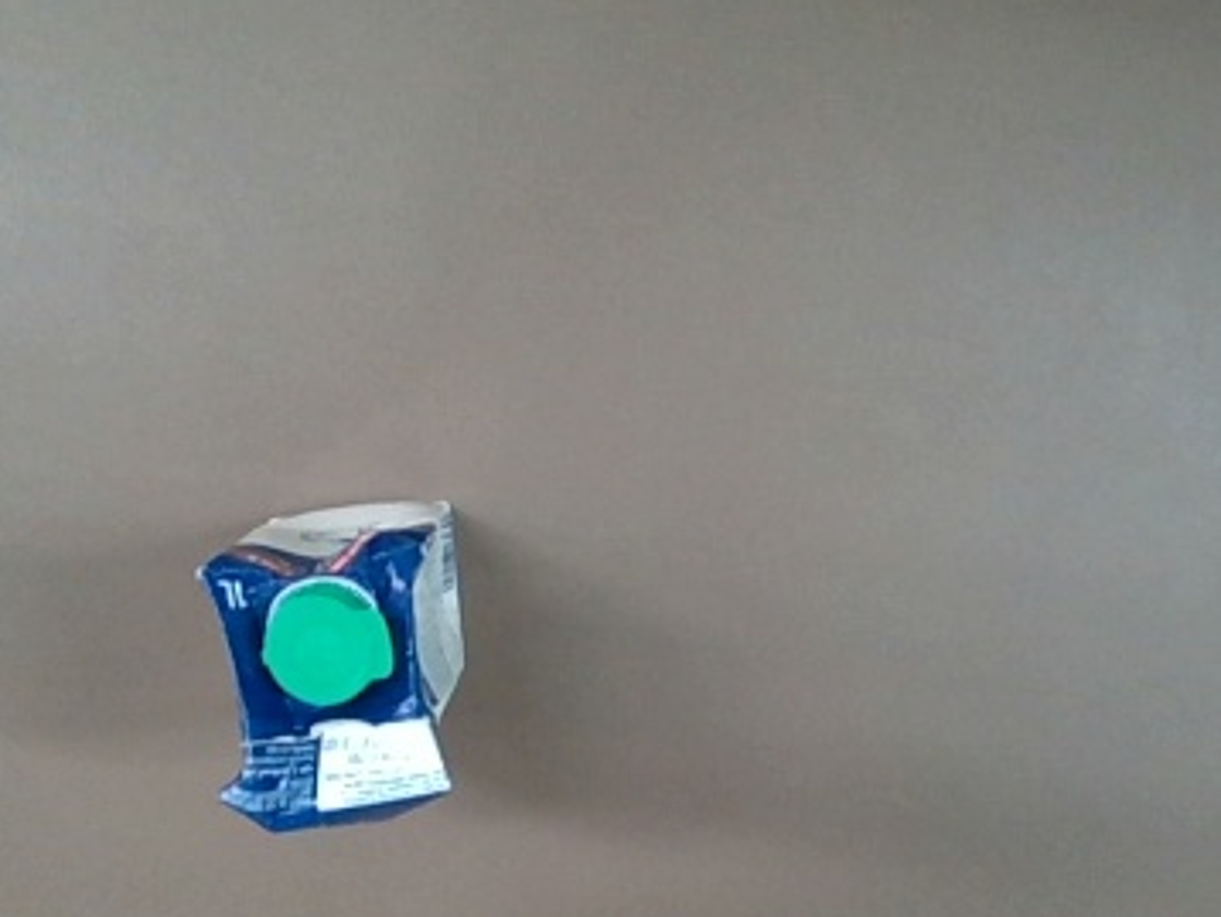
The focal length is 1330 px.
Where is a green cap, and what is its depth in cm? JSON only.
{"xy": [325, 639], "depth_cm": 35.0}
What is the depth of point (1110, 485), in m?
0.534
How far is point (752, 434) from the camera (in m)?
0.532
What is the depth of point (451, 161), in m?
0.516
